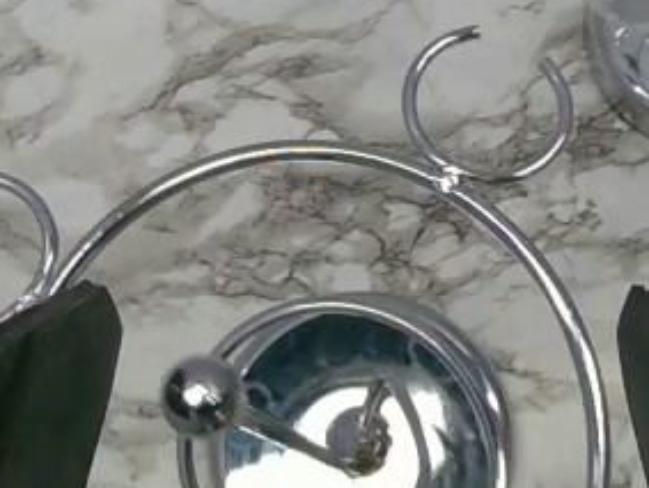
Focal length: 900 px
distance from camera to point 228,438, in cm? 43.2 cm
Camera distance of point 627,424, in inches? 17.3 in
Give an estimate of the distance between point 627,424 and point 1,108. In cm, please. 37.4 cm
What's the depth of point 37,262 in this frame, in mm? 485 mm
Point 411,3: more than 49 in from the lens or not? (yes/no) No
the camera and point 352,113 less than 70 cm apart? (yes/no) Yes
